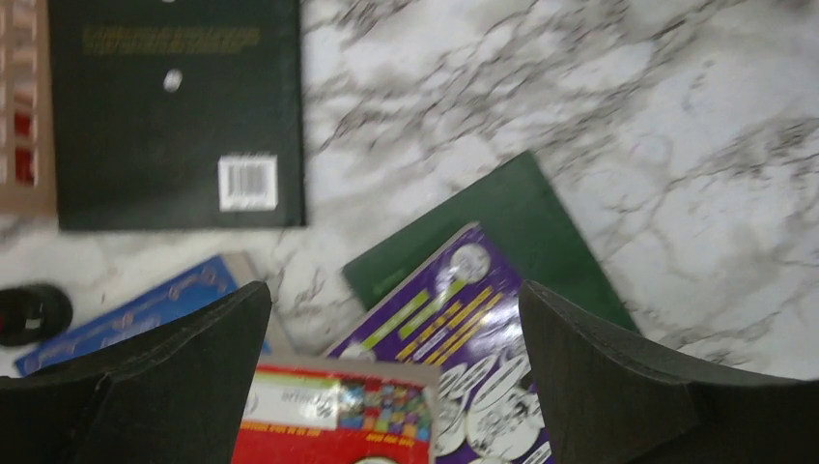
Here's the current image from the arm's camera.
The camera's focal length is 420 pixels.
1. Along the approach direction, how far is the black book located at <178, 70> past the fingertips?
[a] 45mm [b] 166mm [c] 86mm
[b] 166mm
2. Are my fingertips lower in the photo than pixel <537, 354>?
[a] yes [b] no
[b] no
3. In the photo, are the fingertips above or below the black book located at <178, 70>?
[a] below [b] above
[a] below
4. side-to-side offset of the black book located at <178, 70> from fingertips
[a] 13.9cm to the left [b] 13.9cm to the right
[a] 13.9cm to the left
